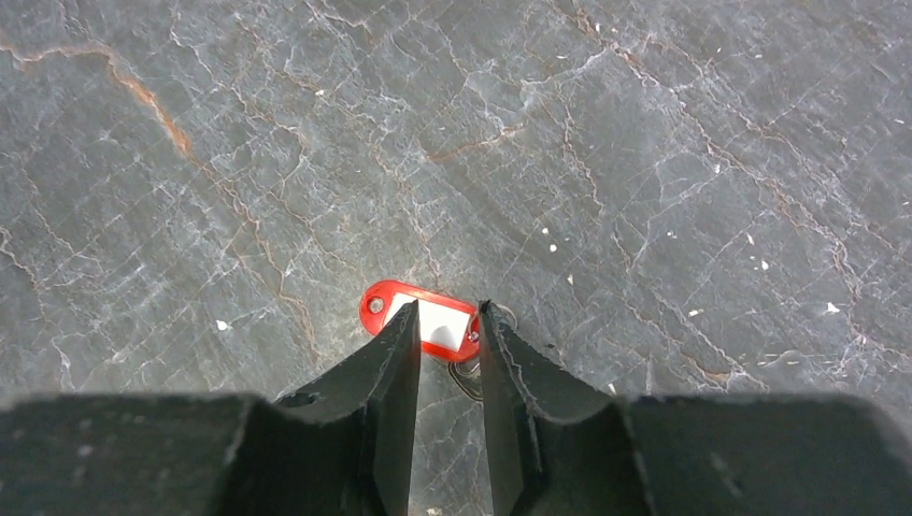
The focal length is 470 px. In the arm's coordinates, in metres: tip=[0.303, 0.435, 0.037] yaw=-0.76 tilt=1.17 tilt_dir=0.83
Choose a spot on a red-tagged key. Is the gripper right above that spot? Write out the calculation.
Red-tagged key: at (447, 319)
Spot straight below the gripper: (452, 321)
Gap right in the image: about -0.001 m
Gap up in the image: about 0.001 m
Image right, in the arm's axes = (cos(yaw), sin(yaw)) = (cos(-0.76), sin(-0.76)) = (0.725, -0.689)
Image up, in the arm's axes = (-sin(yaw), cos(yaw)) = (0.689, 0.725)
Move = gap right * image right + gap up * image up = -0.001 * (0.725, -0.689) + 0.001 * (0.689, 0.725) = (0.000, 0.001) m
Target = tip + move = (0.303, 0.435) + (0.000, 0.001) = (0.303, 0.436) m
Distance to move = sqrt(0.000^2 + 0.001^2) = 0.001 m
Lined up (within 0.02 m)? 0.001 < 0.02, so yes
